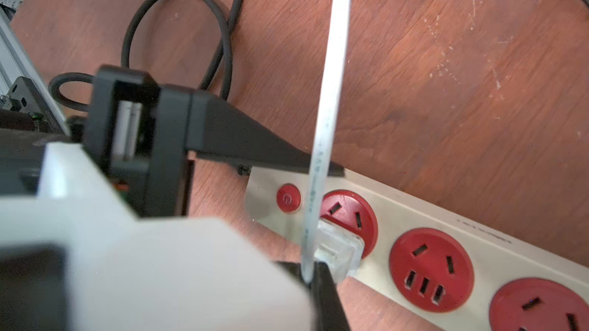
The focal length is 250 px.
**How much left-right adjustment before the fingers are lined up with the red button?**
1.4 cm to the left

**what depth is the red button at
A. 14.8 cm
B. 29.9 cm**
A

